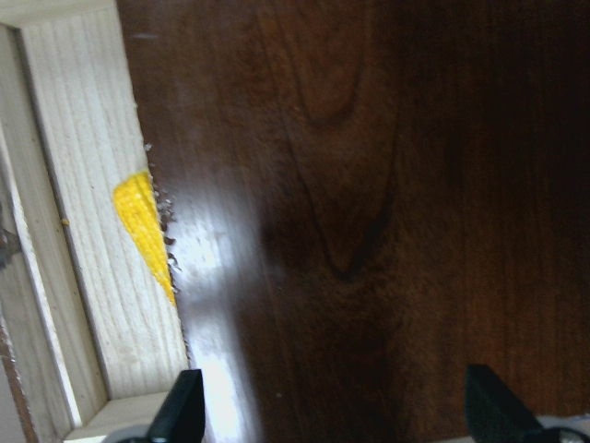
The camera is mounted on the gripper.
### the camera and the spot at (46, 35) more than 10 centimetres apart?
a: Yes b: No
a

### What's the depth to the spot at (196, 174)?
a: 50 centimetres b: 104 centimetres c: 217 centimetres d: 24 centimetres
d

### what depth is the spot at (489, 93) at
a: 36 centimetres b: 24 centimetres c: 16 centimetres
b

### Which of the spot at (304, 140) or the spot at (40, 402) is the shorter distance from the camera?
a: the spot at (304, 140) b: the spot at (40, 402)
a

